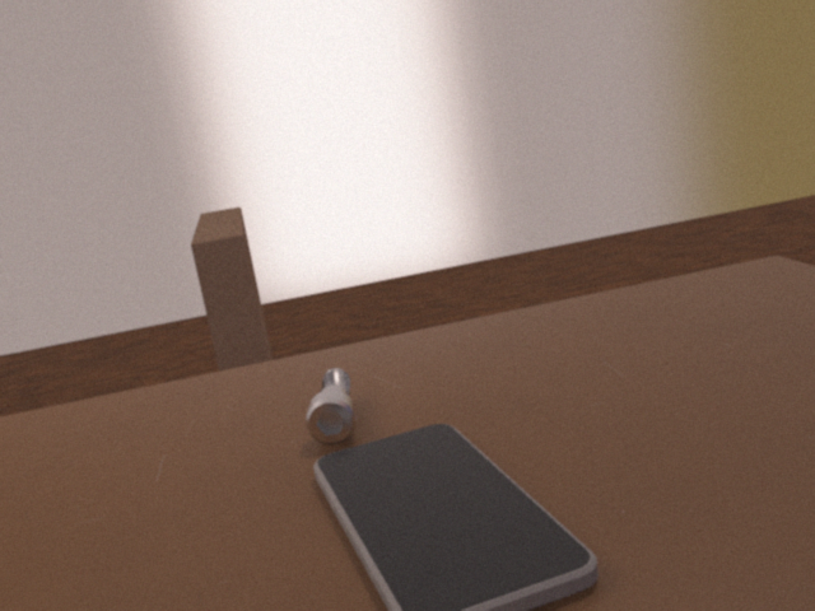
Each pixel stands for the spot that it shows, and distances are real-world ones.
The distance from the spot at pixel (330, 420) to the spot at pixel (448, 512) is 11.7 centimeters.
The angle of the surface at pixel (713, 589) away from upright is 90°.
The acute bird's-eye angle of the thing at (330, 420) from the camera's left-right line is 88°.
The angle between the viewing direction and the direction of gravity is 75°.
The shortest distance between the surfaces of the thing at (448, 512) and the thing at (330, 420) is 2.1 centimeters.
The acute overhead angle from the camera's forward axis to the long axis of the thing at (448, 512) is 16°.
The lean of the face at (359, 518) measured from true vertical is 90°.
